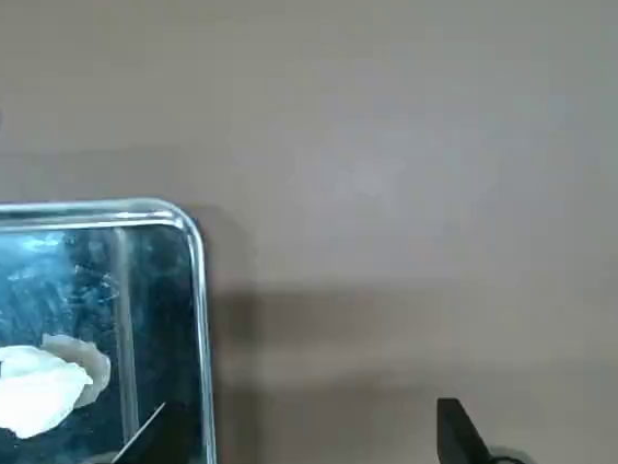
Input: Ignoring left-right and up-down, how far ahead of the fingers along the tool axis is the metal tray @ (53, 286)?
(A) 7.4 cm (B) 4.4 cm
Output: A
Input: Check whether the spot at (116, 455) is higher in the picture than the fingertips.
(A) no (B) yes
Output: A
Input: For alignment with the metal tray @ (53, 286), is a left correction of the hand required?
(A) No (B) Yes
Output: B
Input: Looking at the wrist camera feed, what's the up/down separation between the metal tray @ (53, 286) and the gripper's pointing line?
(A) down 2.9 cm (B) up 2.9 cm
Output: B
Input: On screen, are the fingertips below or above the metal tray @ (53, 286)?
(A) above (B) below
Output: B
